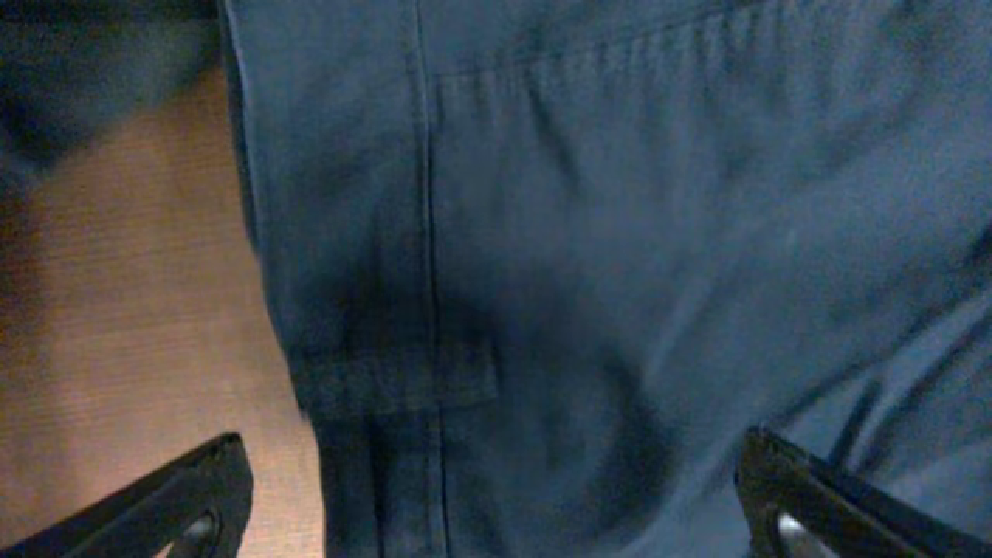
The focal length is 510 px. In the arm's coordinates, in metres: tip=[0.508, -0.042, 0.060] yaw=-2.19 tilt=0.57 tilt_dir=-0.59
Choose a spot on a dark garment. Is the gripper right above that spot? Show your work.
Dark garment: at (622, 210)
Where the gripper would land: (498, 410)
Error right in the picture: about 0.039 m
Error up in the picture: about 0.064 m
Picture right, in the arm's axes = (cos(yaw), sin(yaw)) = (cos(-2.19), sin(-2.19)) = (-0.580, -0.814)
Picture up, in the arm's axes = (-sin(yaw), cos(yaw)) = (0.814, -0.580)
Move = error right * picture right + error up * picture up = 0.039 * (-0.580, -0.814) + 0.064 * (0.814, -0.580) = (0.029, -0.069) m
Target = tip + move = (0.508, -0.042) + (0.029, -0.069) = (0.537, -0.111) m
Distance to move = sqrt(0.029^2 + (-0.069)^2) = 0.075 m
Lined up (within 0.02 m)? 0.075 >= 0.02, so no
